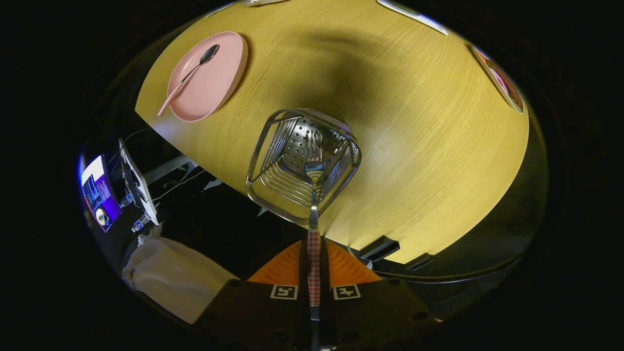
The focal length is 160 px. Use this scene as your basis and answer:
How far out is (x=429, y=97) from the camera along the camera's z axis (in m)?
0.137

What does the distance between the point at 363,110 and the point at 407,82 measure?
78 millimetres

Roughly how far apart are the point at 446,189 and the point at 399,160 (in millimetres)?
110

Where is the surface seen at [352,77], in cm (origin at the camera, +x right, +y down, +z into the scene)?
(4.4, -14.5, 14.9)

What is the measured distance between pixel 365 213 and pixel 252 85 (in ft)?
0.937

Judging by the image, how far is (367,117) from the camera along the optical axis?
17.2 cm

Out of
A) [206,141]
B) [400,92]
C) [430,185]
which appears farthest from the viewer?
[206,141]

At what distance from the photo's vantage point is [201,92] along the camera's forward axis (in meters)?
0.179

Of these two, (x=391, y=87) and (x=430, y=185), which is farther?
(x=430, y=185)

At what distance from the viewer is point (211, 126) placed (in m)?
0.220

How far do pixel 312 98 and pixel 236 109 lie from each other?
12.0 centimetres

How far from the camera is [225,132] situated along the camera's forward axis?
0.223 metres

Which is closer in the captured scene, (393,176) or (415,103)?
(415,103)

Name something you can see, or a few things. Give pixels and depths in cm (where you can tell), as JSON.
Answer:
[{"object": "wire cutlery holder", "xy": [273, 187]}, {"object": "white bag", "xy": [165, 278]}, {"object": "pink plate", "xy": [219, 83], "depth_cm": 16.8}, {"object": "fork", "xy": [313, 204]}, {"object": "spoon", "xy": [208, 54]}, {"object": "lit screen", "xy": [100, 195]}]

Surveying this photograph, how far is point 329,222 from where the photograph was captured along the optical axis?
0.890ft

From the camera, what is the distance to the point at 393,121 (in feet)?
0.547

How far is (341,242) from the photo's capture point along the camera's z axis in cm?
29.7

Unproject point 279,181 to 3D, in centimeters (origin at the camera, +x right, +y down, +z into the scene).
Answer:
(-5.7, -0.1, 24.4)
